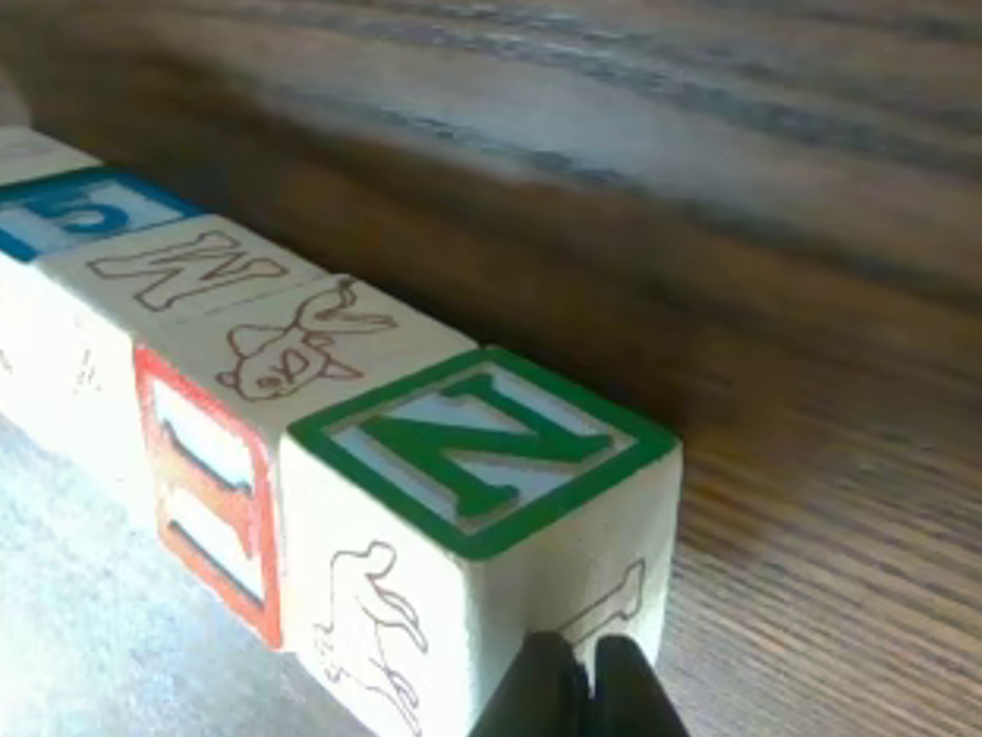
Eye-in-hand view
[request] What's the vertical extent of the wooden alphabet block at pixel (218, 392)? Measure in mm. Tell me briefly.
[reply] Its top is 35 millimetres up.
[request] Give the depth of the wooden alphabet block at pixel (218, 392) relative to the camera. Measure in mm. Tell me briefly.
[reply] Somewhere near 111 millimetres.
